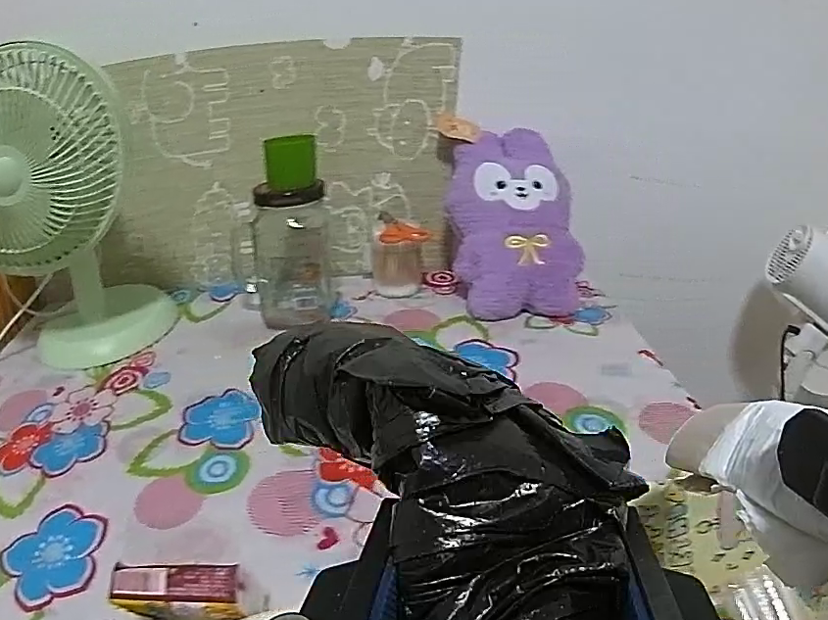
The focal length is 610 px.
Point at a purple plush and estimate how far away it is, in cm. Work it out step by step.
Location: (516, 258)
Opposite edges: (458, 231), (569, 219)
Size in pixels = sqrt((569 - 458)**2 + (231 - 219)**2) = 112 px
Real size ~ 11.8 cm
Distance = focal length * real size / size in pixels = 610 * 11.8 / 112 = 64.3 cm
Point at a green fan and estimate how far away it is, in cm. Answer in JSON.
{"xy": [21, 129], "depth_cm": 34.2}
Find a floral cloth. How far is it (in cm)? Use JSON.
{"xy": [54, 479], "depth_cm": 35.8}
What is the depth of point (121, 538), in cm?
32.2
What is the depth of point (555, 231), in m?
0.621
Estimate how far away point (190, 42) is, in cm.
53.6
